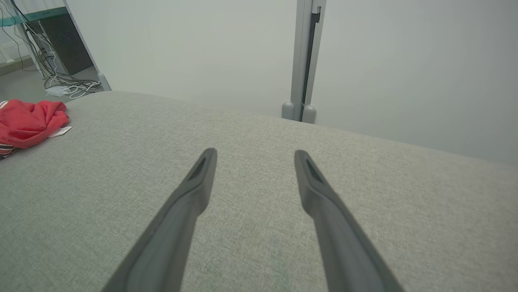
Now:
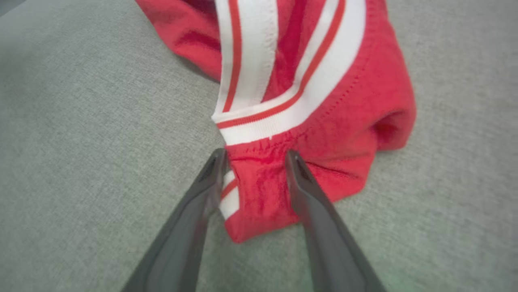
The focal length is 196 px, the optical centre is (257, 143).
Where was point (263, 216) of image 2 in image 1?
out of view
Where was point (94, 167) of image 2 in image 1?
out of view
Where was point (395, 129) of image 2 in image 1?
out of view
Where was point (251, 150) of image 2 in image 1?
out of view
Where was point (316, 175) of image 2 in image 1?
moved
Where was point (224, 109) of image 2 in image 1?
out of view
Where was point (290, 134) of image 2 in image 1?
out of view
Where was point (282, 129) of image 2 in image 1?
out of view
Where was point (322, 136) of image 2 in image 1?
out of view
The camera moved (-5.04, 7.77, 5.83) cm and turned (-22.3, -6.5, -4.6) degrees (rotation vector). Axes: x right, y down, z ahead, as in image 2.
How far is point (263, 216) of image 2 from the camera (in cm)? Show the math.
In image 1: out of view, so can't triangulate
Depth ≈ 8.4 cm
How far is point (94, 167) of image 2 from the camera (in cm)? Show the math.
In image 1: out of view, so can't triangulate
Depth ≈ 11.0 cm
